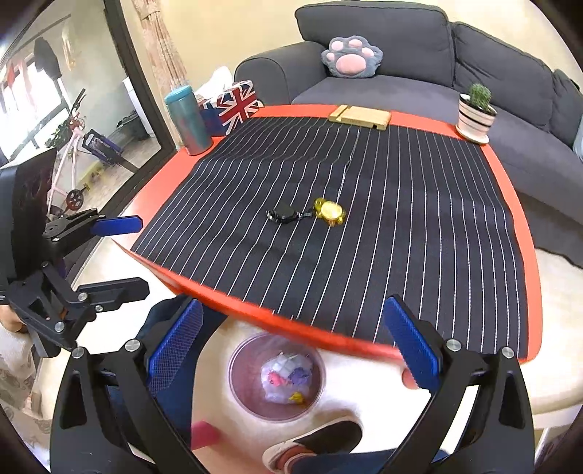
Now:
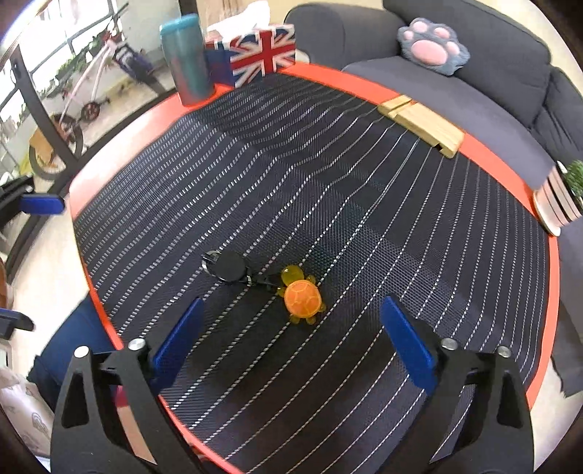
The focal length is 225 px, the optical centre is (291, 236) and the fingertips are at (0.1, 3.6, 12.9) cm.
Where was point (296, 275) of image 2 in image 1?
[323, 202]
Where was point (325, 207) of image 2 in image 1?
[322, 173]
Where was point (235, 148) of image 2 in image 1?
[253, 165]
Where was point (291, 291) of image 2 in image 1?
[324, 207]
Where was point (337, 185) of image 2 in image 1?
[323, 162]
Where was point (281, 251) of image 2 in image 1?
[308, 198]
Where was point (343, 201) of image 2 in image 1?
[330, 167]
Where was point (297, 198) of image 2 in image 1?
[304, 175]
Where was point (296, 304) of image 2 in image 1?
[330, 212]
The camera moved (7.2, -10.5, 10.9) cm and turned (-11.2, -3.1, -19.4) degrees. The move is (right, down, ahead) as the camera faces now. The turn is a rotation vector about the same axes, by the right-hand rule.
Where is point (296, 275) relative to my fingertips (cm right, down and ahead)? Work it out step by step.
Same point in image 1: (323, 202)
Lens distortion: small
With the camera's turn undone = (323, 202) rotated by (11.2, 3.1, 19.4) degrees = (355, 171)
Shift in y = 171 - 275 = -104 px
Pixels from centre = 171 - 236 = -65 px
Depth = (focal length * move down - pixels from centre * move ahead) / shift = (225 * (-10.5) - (-65) * 10.9) / (-104) = (-2362.5 - (-708.5)) / (-104) = -1654 / (-104) = 15.9 cm
Right of the camera = (x - centre x) * depth / focal length = (296 - 291) * 15.9 / 225 = 0.4 cm
Down from the camera = (y - centre y) * depth / focal length = (275 - 236) * 15.9 / 225 = 2.8 cm
Offset = (right, down, depth) - fingertips = (0.4, 2.8, 15.9) - (0.1, 3.6, 12.9) = (0.3, -0.8, 3.0) cm
Would closing now pinch that exact spot? no
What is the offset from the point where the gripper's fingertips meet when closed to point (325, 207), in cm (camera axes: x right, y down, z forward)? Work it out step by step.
Same point in image 1: (322, 173)
Lens distortion: small
With the camera's turn undone = (322, 173) rotated by (11.2, 3.1, 19.4) degrees = (366, 140)
Shift in y = 140 - 207 = -67 px
Pixels from centre = 140 - 236 = -96 px
Depth = (focal length * move down - pixels from centre * move ahead) / shift = (225 * (-10.5) - (-96) * 10.9) / (-67) = (-2362.5 - (-1046.4)) / (-67) = -1316.1 / (-67) = 19.6 cm
Right of the camera = (x - centre x) * depth / focal length = (325 - 291) * 19.6 / 225 = 3.0 cm
Down from the camera = (y - centre y) * depth / focal length = (207 - 236) * 19.6 / 225 = -2.5 cm
Offset = (right, down, depth) - fingertips = (3.0, -2.5, 19.6) - (0.1, 3.6, 12.9) = (2.9, -6.1, 6.7) cm
Would closing now pinch that exact spot? no
